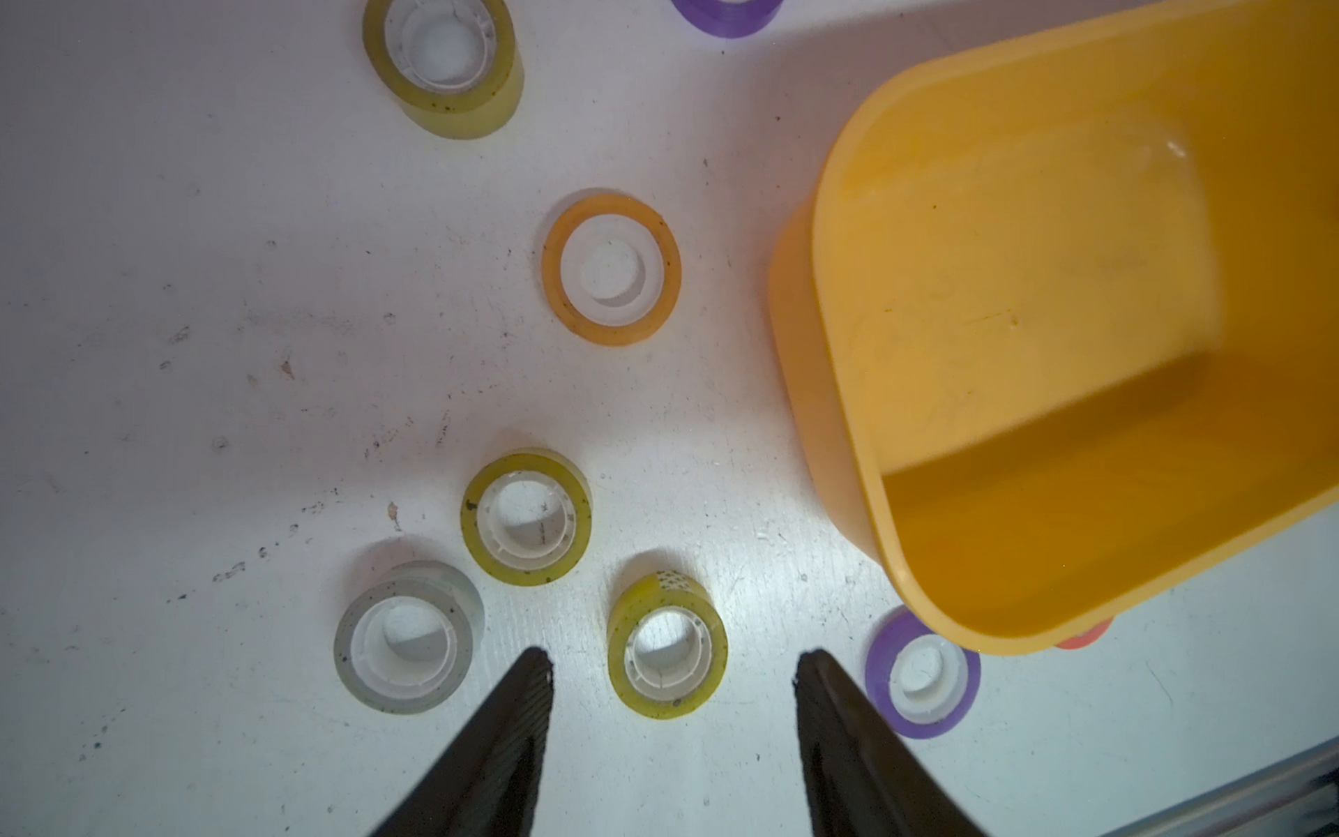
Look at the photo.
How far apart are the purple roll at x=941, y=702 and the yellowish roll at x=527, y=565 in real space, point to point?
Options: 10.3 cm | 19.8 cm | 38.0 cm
19.8 cm
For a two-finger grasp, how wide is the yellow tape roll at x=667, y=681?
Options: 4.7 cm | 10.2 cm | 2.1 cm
4.7 cm
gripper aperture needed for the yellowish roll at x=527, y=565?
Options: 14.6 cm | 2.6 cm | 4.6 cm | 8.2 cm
4.6 cm
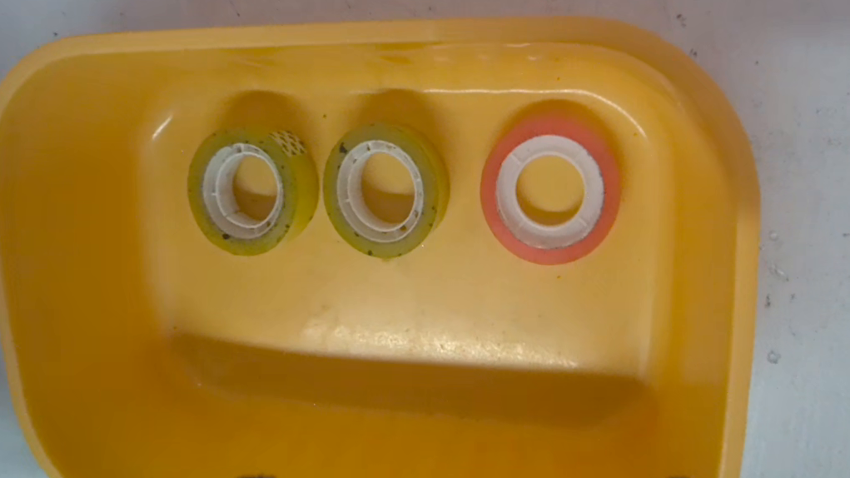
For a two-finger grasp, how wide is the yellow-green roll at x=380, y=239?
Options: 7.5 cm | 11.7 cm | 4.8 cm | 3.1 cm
4.8 cm
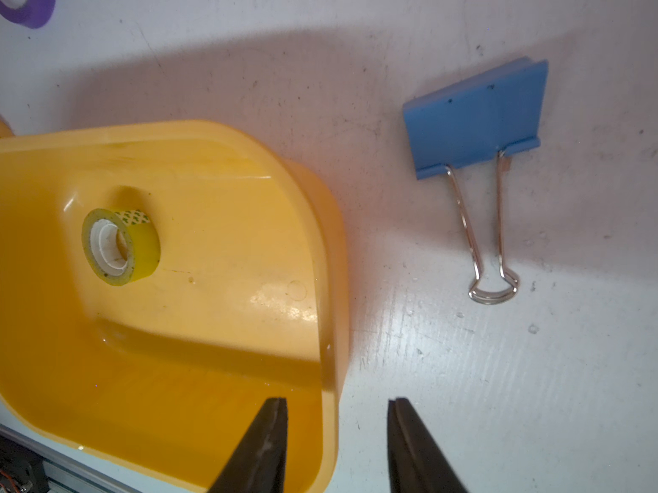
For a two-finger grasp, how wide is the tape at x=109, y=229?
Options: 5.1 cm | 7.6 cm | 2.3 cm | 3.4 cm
5.1 cm
